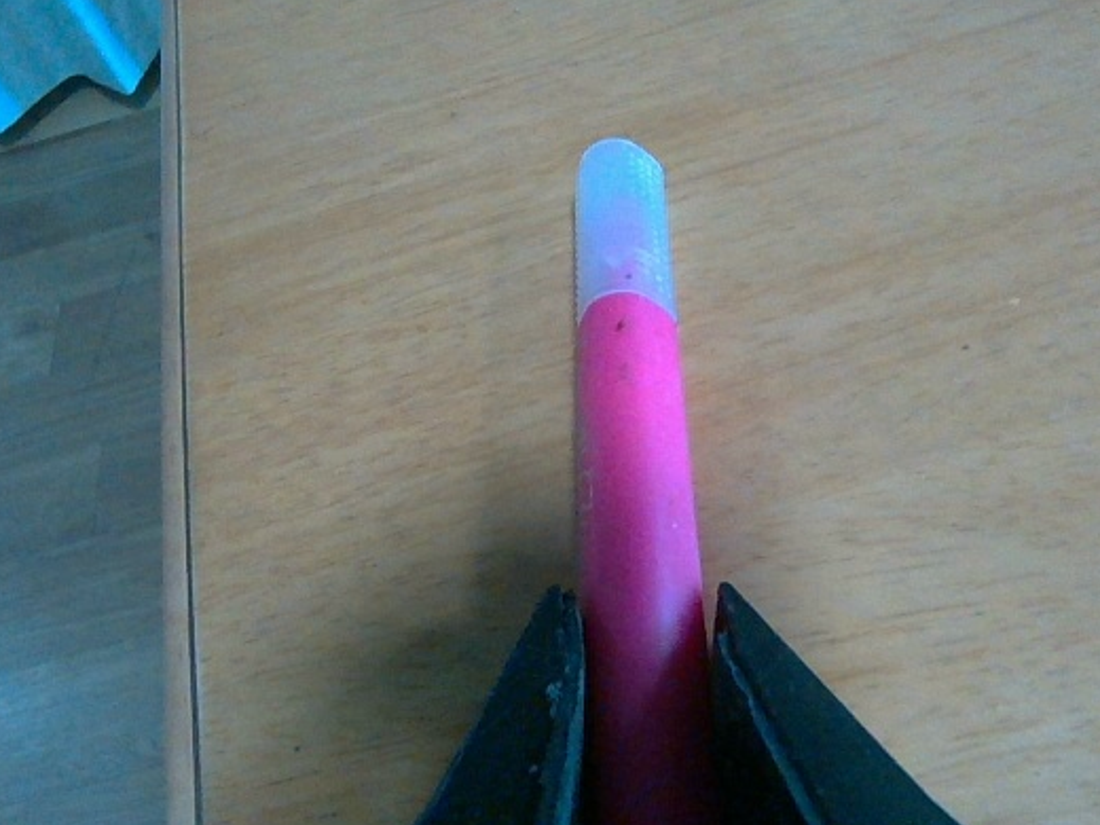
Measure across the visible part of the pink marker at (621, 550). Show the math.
Physical span ~ 1.4 cm
Endpoints: (580, 553), (696, 545)
Span in pixels = sqrt((696 - 580)**2 + (553 - 545)**2) = 116 px
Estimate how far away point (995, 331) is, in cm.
12.8
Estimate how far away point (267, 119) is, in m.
0.19
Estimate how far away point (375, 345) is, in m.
0.15
